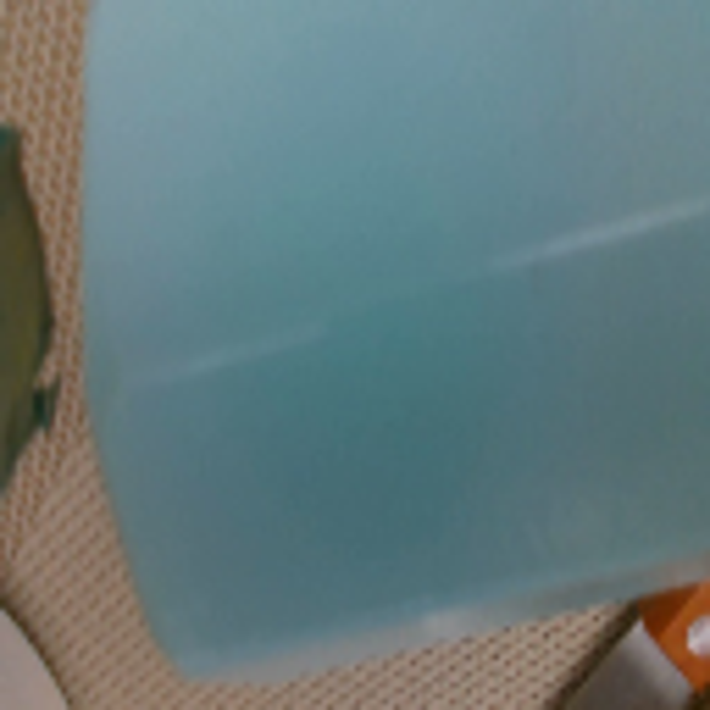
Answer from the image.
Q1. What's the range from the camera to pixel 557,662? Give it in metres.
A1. 0.128

